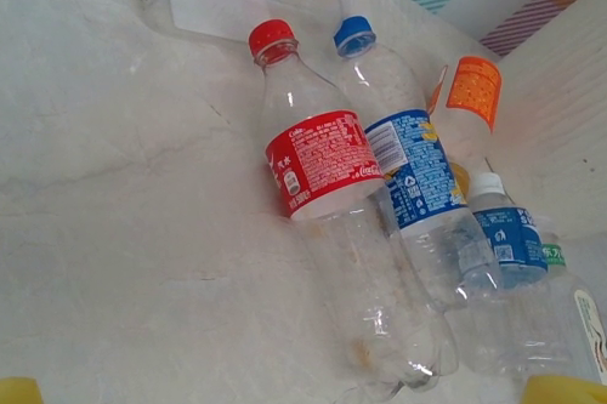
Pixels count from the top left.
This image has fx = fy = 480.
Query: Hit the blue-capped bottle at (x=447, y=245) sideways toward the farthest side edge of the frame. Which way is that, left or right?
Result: left
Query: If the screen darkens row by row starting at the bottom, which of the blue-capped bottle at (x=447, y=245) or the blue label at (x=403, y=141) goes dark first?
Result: the blue-capped bottle
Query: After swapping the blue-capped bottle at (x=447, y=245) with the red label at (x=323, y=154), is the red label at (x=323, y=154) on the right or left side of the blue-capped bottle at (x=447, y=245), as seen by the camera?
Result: right
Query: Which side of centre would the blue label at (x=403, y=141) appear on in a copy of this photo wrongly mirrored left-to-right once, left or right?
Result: left
